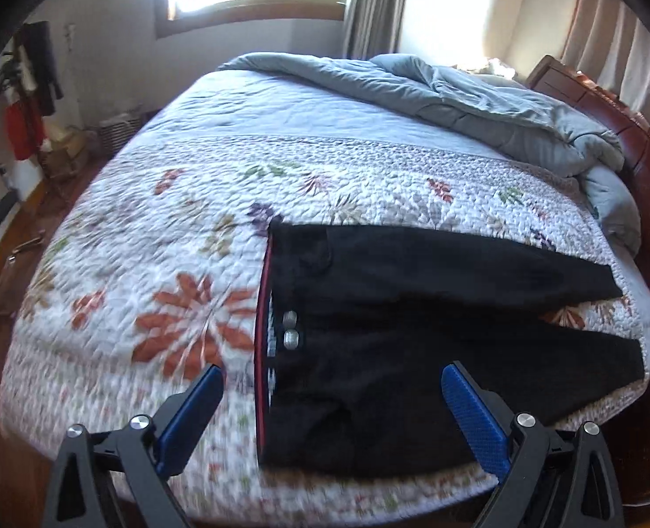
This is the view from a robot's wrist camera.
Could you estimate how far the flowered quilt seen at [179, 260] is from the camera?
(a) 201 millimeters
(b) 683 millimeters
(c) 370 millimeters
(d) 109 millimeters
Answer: c
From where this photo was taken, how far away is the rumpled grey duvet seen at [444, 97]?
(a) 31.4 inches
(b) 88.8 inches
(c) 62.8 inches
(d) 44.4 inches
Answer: a
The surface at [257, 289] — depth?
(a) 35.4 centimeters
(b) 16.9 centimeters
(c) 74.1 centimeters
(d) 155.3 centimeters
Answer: a
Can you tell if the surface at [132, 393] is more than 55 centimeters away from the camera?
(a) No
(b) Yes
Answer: a
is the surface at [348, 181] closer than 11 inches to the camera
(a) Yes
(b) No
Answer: b
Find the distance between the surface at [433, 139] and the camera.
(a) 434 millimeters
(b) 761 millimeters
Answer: b
